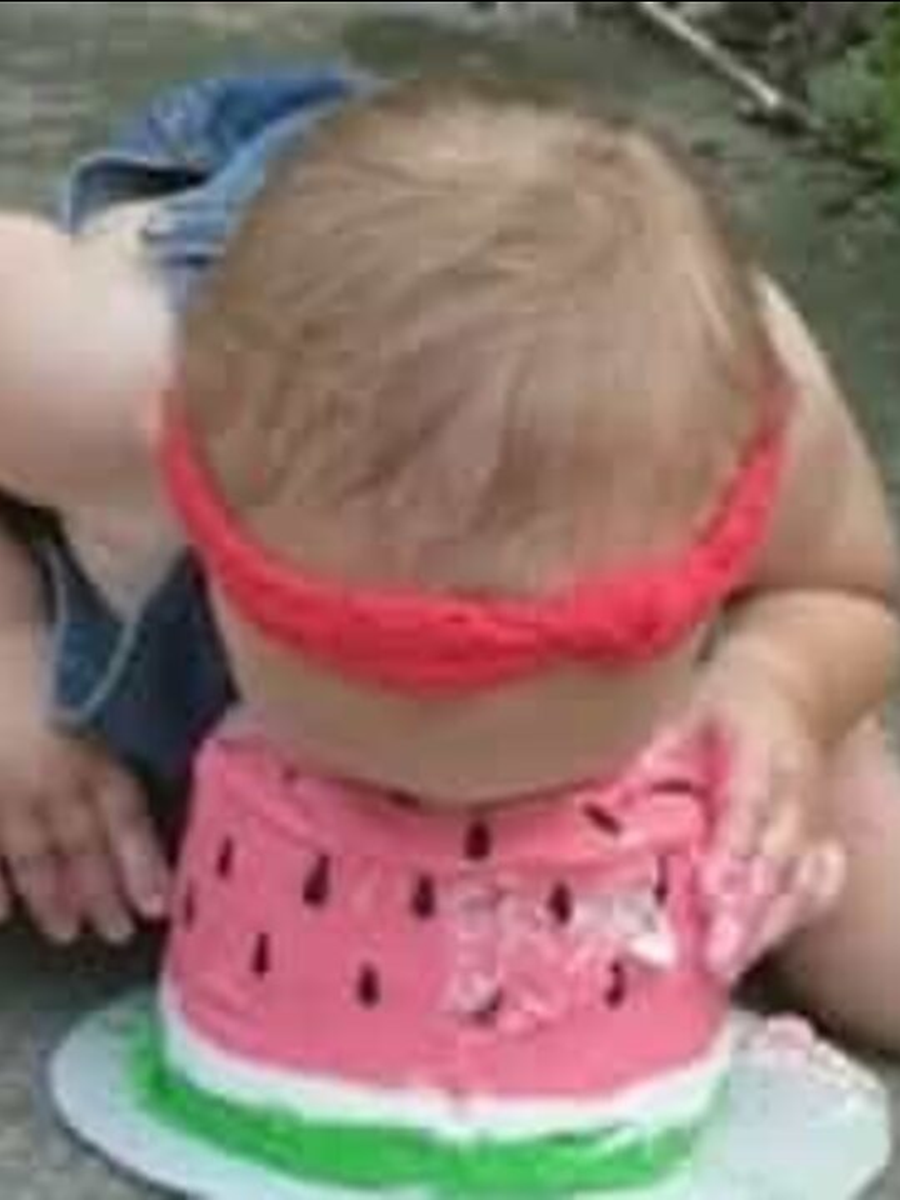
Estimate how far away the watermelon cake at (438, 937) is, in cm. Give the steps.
Edge pixels: (157, 986), (726, 986)
Real span ≈ 21.9 cm
Span in pixels = 726 - 157 = 569 px
Focal length ≈ 5340 px
Distance = focal length * real span / span in pixels = 5340 * 21.9 / 569 = 205.5 cm
